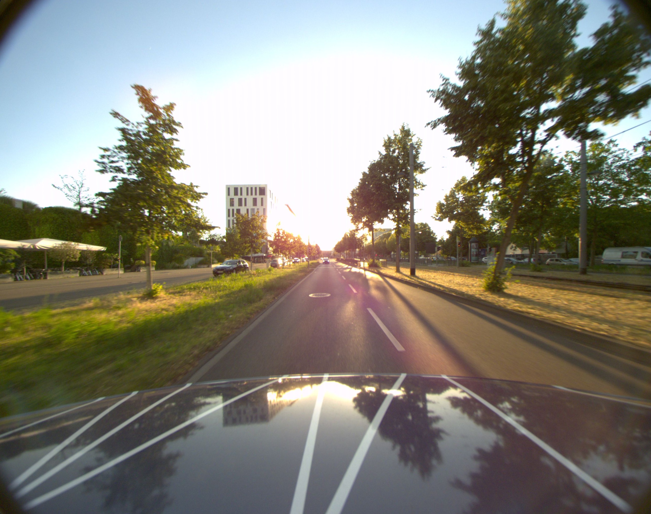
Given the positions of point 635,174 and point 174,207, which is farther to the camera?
point 635,174

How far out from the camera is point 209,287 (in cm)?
1058

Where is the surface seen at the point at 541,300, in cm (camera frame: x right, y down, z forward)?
(683, 129, 728)

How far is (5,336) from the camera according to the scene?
389 cm

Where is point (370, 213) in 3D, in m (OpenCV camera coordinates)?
(3.58, -3.77, 18.77)

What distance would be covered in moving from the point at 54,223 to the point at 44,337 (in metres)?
30.6

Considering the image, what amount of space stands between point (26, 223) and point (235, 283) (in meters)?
28.6

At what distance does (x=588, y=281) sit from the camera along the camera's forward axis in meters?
12.0

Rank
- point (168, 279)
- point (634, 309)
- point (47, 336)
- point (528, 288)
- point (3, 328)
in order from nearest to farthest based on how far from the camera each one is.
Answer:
point (47, 336) < point (3, 328) < point (634, 309) < point (528, 288) < point (168, 279)

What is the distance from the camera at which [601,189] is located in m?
25.0

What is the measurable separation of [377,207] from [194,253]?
98.2ft

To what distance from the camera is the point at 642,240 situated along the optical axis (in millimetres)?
32596

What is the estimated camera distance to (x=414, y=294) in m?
9.90

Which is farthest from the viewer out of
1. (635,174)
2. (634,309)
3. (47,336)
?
(635,174)

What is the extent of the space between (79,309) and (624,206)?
138 feet

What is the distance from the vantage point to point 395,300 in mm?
8457

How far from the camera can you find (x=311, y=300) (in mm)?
8744

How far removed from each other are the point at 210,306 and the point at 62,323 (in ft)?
10.3

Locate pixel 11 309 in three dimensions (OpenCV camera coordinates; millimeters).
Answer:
(-10652, 1675, 7735)

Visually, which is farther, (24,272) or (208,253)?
(208,253)

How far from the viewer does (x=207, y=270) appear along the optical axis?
1130 inches

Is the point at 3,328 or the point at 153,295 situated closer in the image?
the point at 3,328

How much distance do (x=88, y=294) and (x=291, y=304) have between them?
10.3 meters
